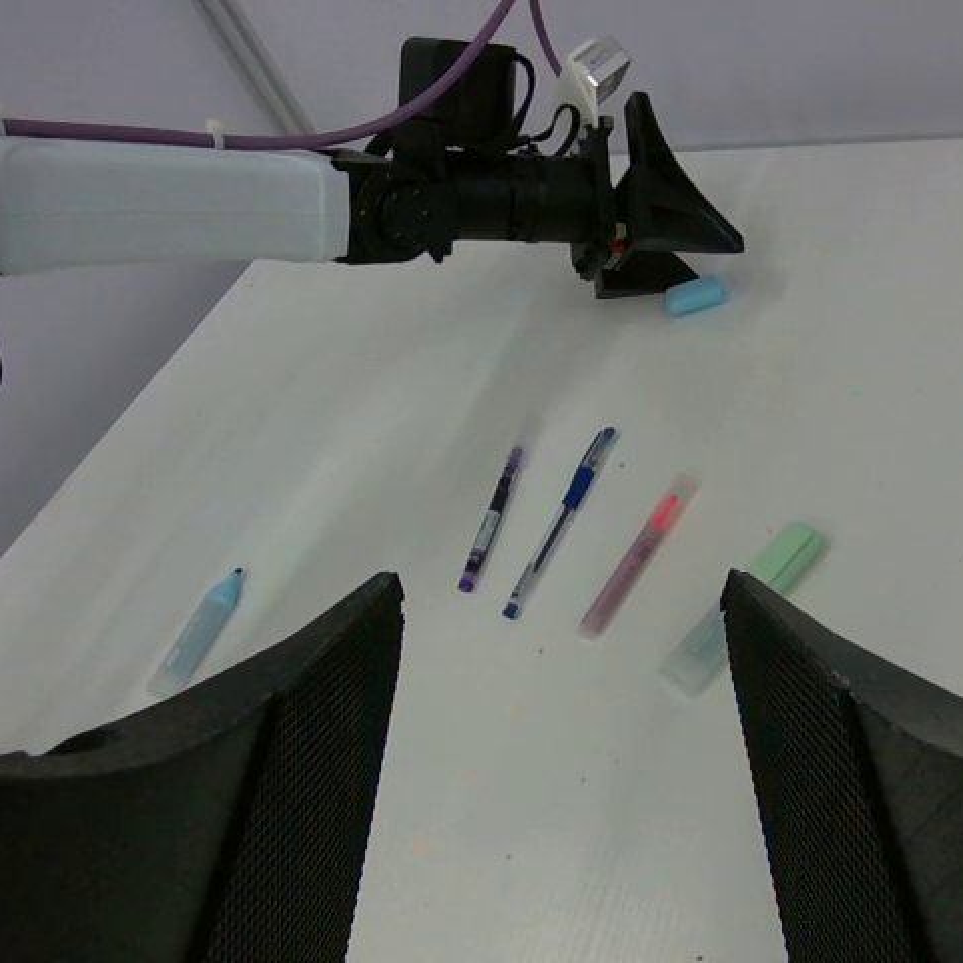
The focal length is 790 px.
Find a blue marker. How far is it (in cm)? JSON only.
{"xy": [219, 602], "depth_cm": 55.9}
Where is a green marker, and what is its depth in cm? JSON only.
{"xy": [785, 560], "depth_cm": 44.6}
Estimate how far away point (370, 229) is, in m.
0.453
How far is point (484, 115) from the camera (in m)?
0.477
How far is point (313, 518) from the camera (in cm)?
59.2
